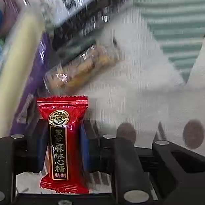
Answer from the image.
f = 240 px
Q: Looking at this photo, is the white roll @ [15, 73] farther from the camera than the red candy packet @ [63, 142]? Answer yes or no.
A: Yes
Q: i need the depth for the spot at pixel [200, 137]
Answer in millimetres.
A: 151 mm
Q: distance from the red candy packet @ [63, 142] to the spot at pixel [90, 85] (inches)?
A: 2.2 in
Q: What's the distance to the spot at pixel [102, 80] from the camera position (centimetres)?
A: 17.5 cm
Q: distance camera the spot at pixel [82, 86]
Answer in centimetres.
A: 17.6 cm
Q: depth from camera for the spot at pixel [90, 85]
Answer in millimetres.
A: 177 mm
